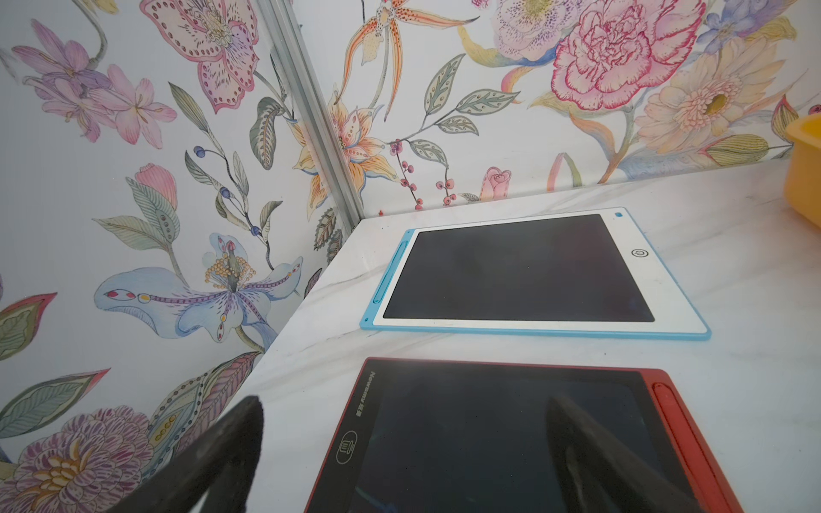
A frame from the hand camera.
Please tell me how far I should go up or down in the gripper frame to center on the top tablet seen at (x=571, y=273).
Shift 5.7 cm down.
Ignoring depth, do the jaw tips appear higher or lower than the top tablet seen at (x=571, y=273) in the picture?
The jaw tips are lower in the picture.
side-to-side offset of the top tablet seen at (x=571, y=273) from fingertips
Roughly 16.1 cm right.
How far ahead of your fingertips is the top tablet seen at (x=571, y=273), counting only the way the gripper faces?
About 17.8 cm along the axis.
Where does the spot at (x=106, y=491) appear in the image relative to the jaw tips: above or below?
The spot at (x=106, y=491) appears below the jaw tips in the image.
